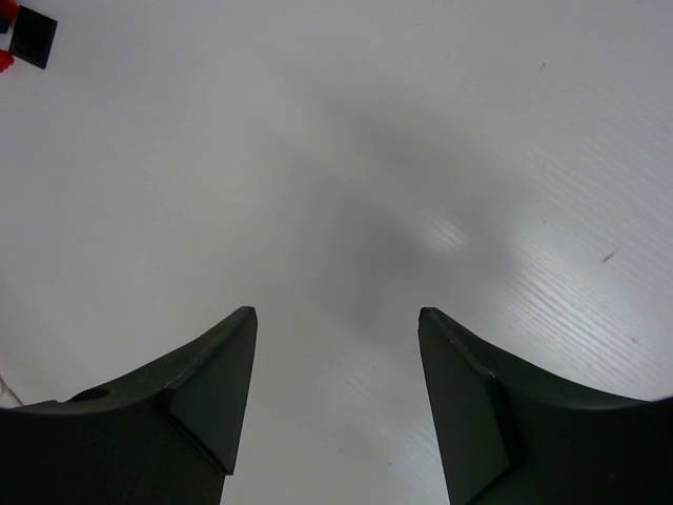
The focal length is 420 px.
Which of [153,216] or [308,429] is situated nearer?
[308,429]

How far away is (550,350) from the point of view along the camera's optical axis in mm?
284

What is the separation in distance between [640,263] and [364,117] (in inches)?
8.40

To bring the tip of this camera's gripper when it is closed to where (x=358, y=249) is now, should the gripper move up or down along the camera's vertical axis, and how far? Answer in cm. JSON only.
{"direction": "up", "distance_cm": 2.8}

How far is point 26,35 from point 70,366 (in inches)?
13.06

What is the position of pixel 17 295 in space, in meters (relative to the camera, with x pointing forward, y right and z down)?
(0.435, -0.347, 0.040)

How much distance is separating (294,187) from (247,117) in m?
0.07

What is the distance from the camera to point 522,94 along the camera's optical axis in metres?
0.28

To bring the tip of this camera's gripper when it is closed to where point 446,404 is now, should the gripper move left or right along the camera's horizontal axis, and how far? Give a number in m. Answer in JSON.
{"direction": "right", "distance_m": 0.031}

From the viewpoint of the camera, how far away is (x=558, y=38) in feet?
0.89

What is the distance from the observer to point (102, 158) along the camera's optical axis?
1.276 ft

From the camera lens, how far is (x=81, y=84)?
391mm

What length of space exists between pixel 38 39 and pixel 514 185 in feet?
1.51

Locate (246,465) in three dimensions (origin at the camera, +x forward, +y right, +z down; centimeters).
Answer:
(36.4, -8.7, 18.4)

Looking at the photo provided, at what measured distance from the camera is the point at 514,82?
0.28 meters

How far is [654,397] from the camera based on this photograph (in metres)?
0.27

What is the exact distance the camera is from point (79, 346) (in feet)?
1.36

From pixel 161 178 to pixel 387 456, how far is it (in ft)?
1.00

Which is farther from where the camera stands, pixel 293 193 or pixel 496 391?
pixel 293 193

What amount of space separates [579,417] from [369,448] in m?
0.31

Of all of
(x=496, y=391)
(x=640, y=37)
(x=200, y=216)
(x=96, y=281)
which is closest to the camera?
(x=496, y=391)

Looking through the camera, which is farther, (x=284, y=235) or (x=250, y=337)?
(x=284, y=235)

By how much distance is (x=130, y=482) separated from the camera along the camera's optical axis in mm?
63

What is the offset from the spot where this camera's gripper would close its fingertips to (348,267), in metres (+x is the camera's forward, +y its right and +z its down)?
(0.175, 0.006, -0.014)

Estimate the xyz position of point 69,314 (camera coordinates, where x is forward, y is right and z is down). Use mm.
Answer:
(414, -277, 57)

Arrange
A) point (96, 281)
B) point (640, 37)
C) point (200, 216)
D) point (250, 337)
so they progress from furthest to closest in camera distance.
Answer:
point (96, 281)
point (200, 216)
point (640, 37)
point (250, 337)

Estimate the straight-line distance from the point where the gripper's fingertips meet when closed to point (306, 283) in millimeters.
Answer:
188
